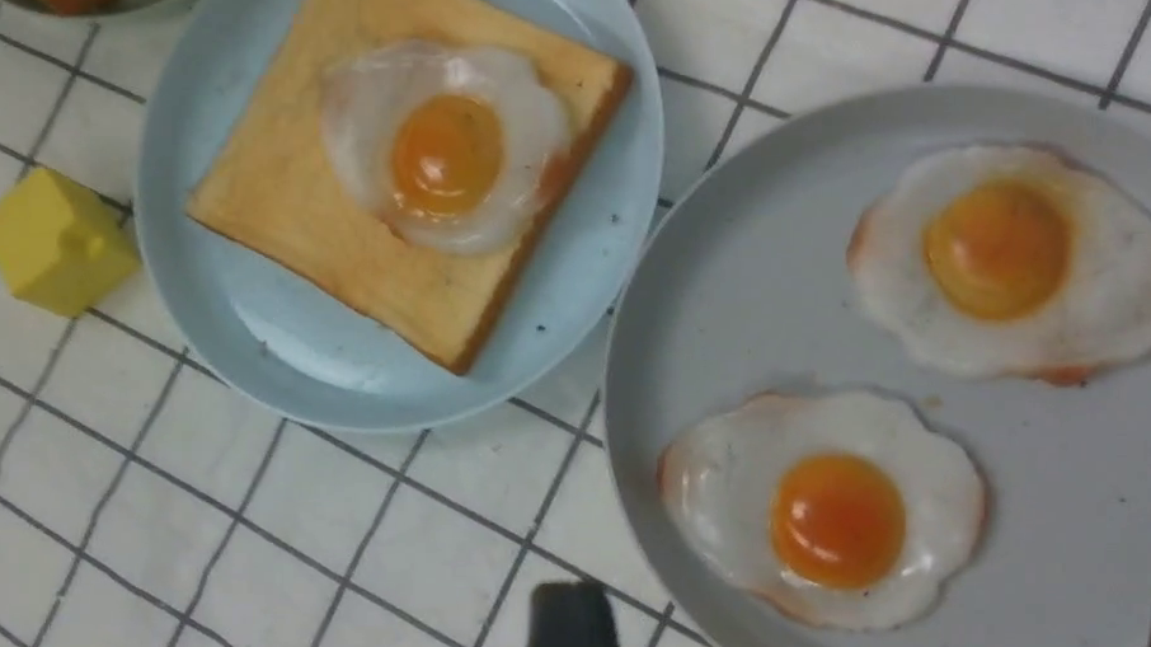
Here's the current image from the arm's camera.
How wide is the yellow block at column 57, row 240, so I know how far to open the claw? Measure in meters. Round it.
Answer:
0.05 m
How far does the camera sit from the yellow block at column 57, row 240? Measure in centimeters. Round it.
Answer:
41 cm
